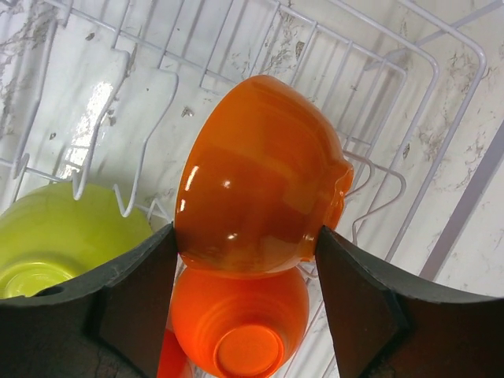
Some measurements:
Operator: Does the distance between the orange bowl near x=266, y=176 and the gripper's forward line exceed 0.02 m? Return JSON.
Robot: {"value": true}
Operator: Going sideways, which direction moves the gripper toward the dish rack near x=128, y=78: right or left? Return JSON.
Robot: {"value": "left"}
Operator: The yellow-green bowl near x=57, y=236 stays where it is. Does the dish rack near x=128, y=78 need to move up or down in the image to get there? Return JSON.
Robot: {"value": "down"}
